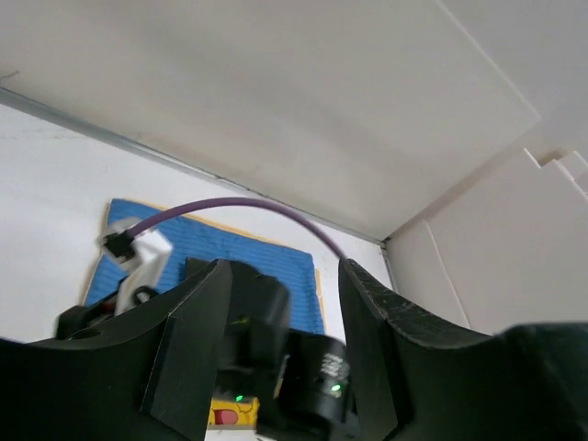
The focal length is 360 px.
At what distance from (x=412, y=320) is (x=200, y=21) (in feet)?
2.130

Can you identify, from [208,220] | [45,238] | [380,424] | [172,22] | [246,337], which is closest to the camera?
[380,424]

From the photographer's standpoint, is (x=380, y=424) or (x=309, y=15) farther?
(x=309, y=15)

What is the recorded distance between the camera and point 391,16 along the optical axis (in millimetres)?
626

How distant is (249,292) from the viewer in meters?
0.236

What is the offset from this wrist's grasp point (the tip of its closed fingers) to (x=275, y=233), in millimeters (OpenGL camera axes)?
(-46, -3, -720)

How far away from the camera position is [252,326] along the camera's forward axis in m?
0.227

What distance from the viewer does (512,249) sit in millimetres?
880

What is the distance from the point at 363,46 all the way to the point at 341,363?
0.588 meters

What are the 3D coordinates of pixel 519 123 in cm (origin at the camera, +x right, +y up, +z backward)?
(54.5, 25.0, -87.0)

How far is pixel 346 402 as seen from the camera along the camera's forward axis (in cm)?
26.8

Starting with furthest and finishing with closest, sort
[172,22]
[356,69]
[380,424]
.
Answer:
1. [356,69]
2. [172,22]
3. [380,424]

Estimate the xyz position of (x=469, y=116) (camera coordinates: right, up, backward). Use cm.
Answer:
(40.1, 25.4, -82.9)

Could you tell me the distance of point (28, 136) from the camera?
615 mm

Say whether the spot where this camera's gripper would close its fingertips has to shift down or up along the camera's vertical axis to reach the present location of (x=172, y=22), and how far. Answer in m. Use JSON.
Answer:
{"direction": "up", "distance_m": 0.350}

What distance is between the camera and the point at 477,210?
3.229 feet

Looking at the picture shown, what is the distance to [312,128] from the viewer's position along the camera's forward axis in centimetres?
79.5

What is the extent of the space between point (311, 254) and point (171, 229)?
1.198 feet

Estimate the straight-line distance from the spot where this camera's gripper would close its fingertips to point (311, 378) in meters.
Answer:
0.154

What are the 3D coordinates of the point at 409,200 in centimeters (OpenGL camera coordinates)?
(33.0, 7.3, -105.1)

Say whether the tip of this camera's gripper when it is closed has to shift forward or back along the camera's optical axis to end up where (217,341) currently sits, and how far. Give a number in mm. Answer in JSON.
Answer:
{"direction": "back", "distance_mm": 23}

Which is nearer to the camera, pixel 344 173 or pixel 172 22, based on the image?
pixel 172 22

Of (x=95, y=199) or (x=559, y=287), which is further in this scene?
(x=559, y=287)

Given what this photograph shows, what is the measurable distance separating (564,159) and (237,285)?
0.969 metres

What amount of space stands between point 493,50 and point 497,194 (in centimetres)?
38.6

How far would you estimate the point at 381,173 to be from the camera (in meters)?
0.940

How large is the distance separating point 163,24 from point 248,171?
1.195ft
